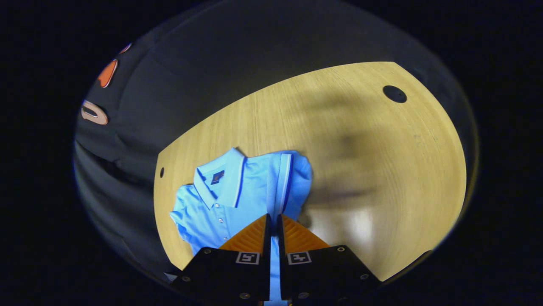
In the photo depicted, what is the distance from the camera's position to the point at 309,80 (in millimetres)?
241

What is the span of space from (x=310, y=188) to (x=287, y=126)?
127 mm

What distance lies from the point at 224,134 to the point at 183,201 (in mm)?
237

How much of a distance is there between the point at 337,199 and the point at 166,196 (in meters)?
0.52

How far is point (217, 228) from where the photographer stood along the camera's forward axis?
235 mm

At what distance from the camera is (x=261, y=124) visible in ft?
0.86

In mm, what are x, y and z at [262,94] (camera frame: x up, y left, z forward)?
(165, 23, 288)

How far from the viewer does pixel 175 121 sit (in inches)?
13.36

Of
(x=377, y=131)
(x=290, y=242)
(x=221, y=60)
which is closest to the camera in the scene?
(x=290, y=242)

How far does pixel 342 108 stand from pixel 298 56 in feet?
0.50

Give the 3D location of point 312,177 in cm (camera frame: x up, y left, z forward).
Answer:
(-3.4, -5.8, 18.7)

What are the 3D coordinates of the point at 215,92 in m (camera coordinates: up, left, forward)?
(0.174, 0.135, 0.271)

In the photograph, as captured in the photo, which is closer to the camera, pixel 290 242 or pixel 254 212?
pixel 290 242

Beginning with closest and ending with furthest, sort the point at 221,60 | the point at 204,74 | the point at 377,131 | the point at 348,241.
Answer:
the point at 348,241 < the point at 377,131 < the point at 221,60 < the point at 204,74

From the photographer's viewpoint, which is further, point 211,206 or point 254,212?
point 211,206

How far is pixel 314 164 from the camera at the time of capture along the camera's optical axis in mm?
192

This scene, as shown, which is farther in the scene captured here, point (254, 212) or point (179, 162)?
point (179, 162)

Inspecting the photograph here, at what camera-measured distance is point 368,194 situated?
0.14m

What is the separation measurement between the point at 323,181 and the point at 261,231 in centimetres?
11.8

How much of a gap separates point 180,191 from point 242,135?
25.2 centimetres

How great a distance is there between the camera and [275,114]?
25.4 cm

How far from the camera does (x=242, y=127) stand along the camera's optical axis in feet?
0.94

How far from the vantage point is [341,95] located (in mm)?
200
